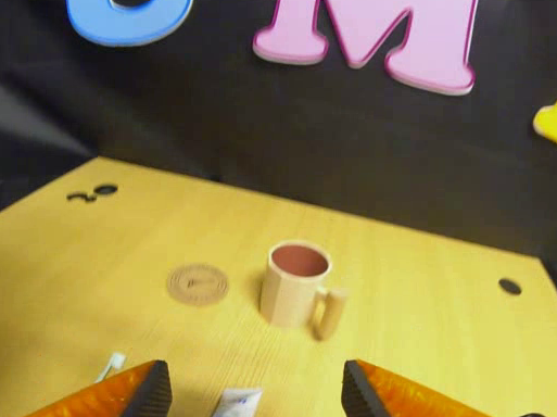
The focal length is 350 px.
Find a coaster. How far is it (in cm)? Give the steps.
Position in the image: (198, 283)
Opposite edges: (167, 285), (227, 285)
Size in the image = 227 - 167 = 60 px
Physical size ~ 8.5 cm
Depth = focal length * physical size / size in the image = 350 * 8.5 / 60 = 49.6 cm
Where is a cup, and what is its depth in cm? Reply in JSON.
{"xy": [299, 283], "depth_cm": 37.1}
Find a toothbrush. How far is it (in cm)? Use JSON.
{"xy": [112, 366], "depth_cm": 32.6}
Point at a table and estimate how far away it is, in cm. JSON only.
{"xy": [428, 353], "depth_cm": 37.7}
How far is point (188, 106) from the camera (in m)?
0.627
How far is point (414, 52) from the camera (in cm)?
44.4
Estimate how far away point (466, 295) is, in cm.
48.6
